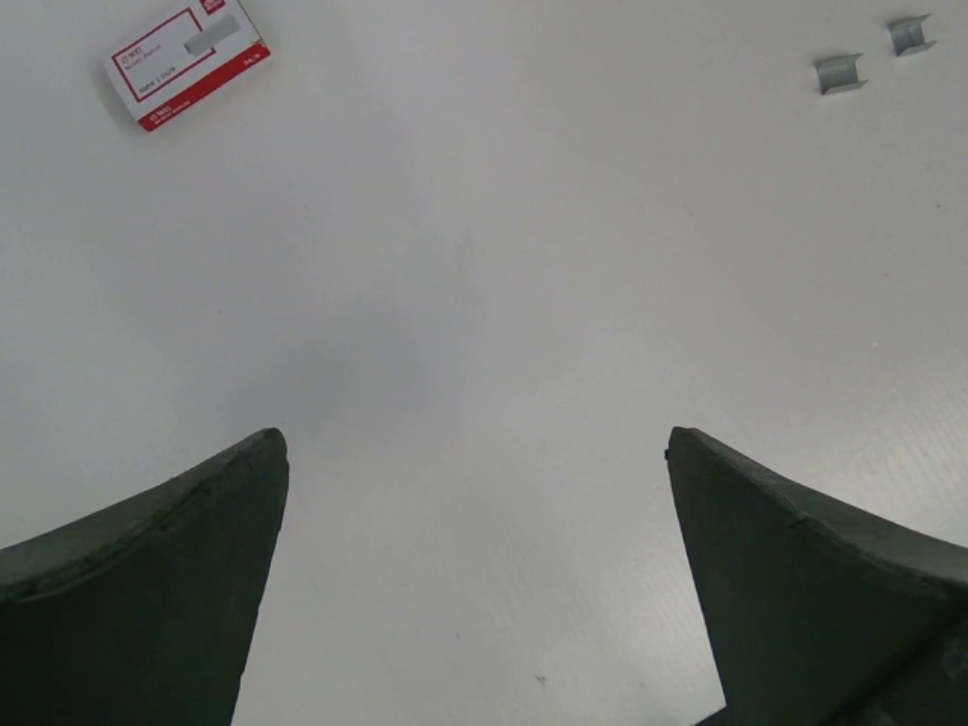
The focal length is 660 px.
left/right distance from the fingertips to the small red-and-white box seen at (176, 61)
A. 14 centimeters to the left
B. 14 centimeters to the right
A

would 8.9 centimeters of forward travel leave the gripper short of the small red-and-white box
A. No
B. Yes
B

